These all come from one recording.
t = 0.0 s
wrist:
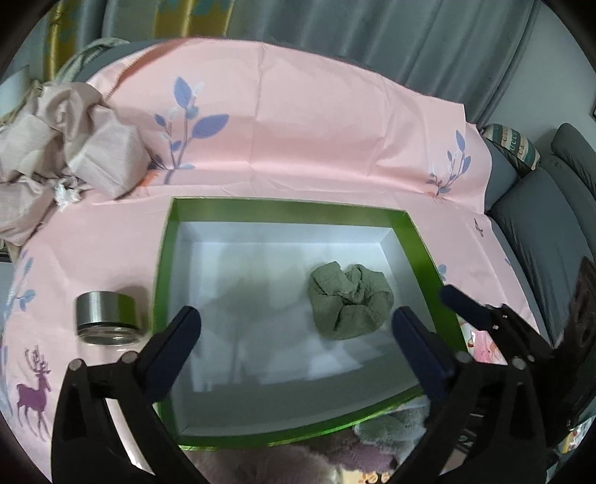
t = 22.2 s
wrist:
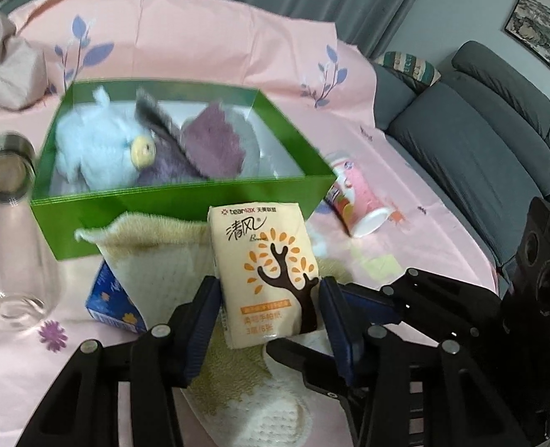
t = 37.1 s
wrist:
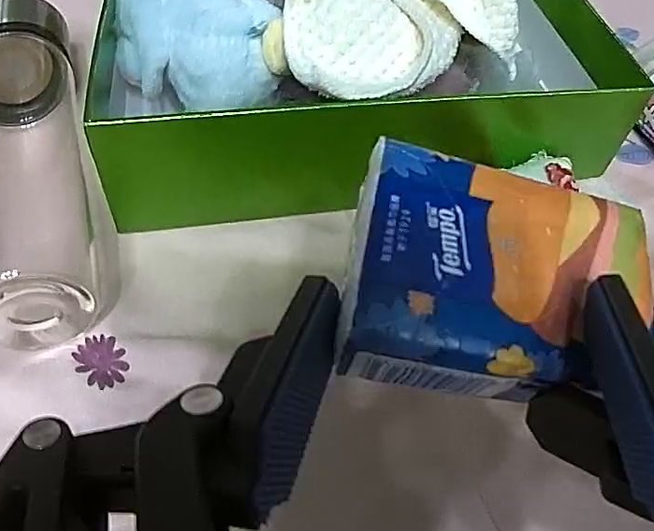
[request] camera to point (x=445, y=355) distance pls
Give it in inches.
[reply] 4.2 inches
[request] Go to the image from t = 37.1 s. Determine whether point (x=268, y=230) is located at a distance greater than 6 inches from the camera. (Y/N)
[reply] Y
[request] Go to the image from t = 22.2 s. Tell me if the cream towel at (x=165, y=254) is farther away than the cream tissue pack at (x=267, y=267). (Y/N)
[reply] Y
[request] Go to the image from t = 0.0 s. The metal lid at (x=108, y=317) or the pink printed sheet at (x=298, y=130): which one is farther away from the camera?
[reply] the pink printed sheet
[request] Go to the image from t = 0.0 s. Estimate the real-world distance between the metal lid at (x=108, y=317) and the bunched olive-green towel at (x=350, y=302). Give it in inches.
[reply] 8.7 inches
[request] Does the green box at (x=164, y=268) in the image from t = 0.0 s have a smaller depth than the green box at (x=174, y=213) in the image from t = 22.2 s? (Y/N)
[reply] Y
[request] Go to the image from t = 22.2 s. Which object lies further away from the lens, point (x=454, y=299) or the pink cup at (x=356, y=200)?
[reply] the pink cup at (x=356, y=200)
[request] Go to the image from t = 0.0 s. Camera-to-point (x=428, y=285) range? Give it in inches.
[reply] 8.9 inches
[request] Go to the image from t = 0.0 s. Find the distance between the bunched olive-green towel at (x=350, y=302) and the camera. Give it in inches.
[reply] 8.9 inches
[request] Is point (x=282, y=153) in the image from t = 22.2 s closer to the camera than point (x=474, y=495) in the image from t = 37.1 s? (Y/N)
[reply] N
